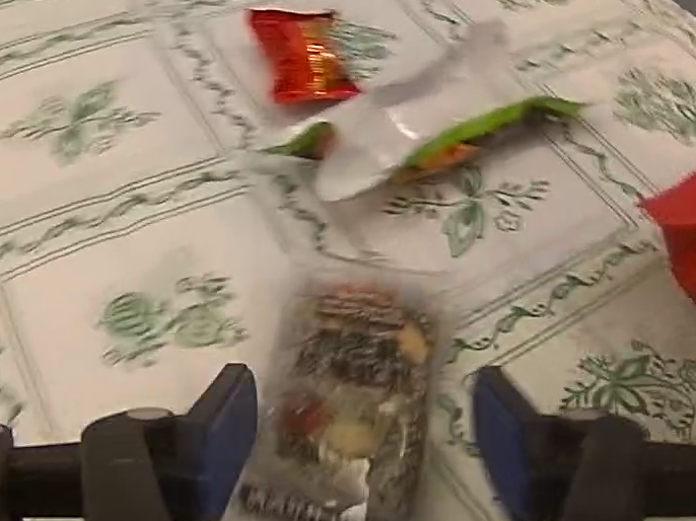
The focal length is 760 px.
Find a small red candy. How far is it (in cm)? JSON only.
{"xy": [302, 54], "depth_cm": 25.7}
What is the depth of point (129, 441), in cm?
9.1
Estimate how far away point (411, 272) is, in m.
0.217
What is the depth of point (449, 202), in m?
0.237
